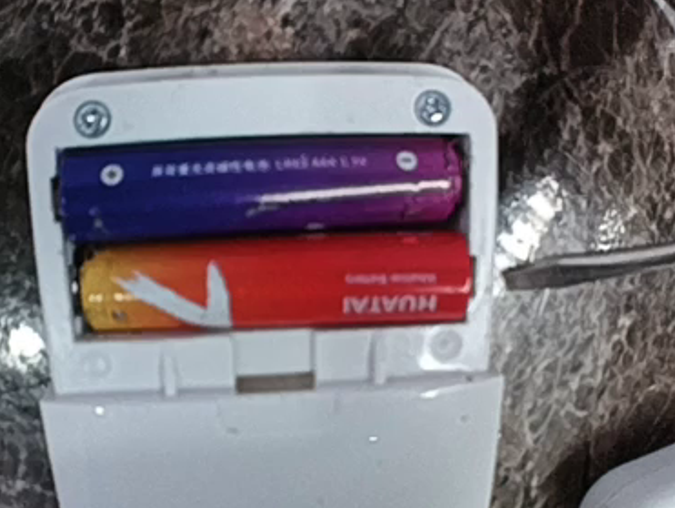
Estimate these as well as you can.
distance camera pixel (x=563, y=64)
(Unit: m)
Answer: It's 0.082 metres away.
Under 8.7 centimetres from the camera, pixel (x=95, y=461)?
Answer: yes
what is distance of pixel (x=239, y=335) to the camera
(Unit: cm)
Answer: Looks like 6.7 centimetres.
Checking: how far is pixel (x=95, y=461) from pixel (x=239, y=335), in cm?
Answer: Straight line: 2.2 centimetres.
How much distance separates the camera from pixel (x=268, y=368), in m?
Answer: About 0.068 metres.
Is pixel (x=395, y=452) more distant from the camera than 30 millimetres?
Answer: yes
